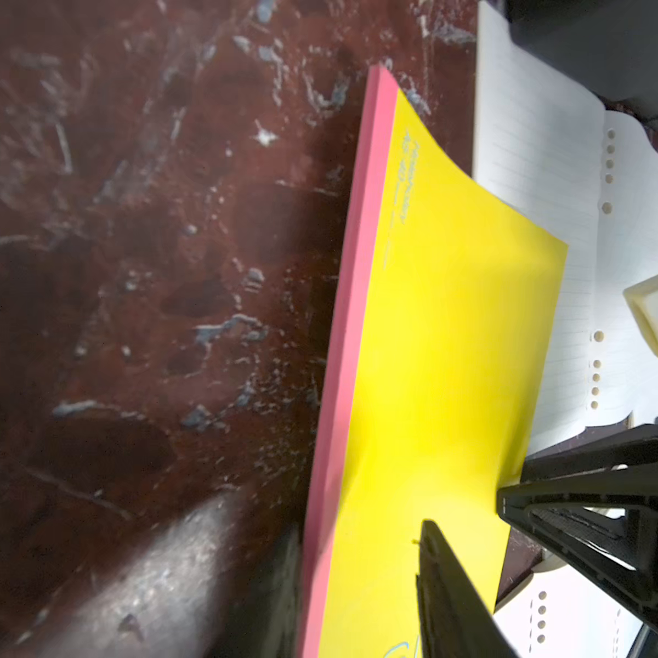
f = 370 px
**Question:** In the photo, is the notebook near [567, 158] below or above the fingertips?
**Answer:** Above

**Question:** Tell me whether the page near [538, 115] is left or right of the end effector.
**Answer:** Right

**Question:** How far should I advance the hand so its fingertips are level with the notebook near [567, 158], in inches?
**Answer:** 7.1 in

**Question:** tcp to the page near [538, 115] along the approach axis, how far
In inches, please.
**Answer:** 6.5 in

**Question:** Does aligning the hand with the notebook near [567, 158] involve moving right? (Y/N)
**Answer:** Y

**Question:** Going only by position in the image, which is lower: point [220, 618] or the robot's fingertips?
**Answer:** Point [220, 618]

